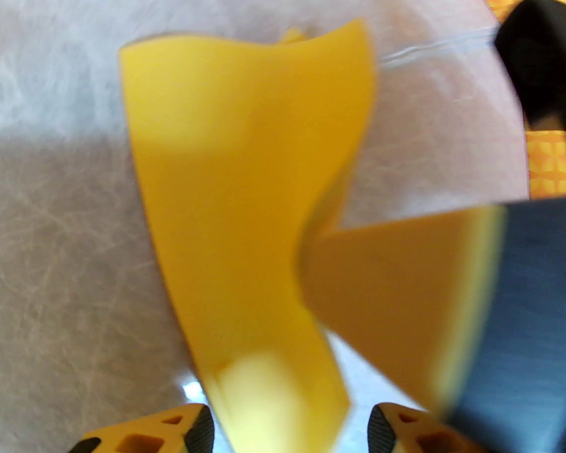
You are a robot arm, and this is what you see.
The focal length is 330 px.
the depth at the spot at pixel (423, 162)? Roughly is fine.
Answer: 0.18 m.
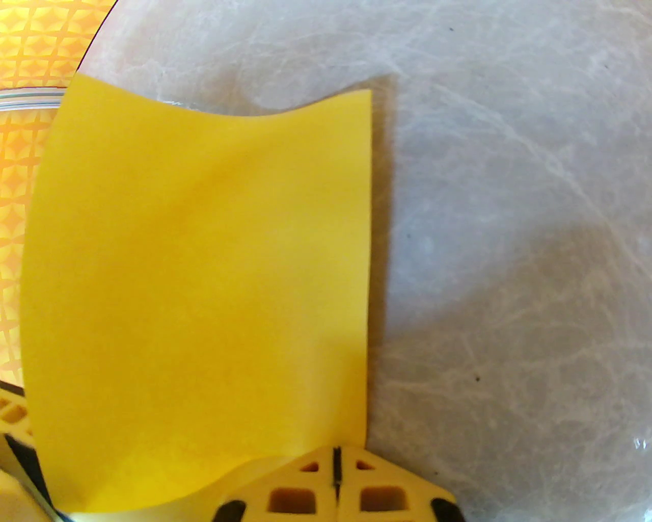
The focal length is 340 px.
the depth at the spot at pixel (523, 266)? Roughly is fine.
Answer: 0.06 m.
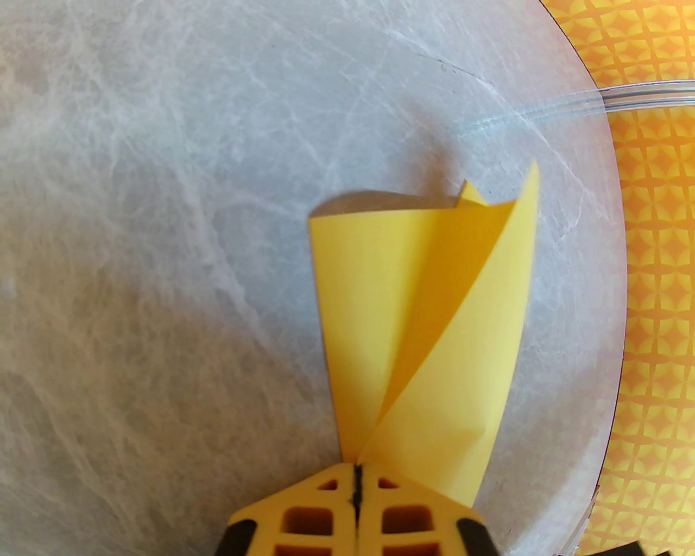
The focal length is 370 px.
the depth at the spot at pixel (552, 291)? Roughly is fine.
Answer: 0.18 m.
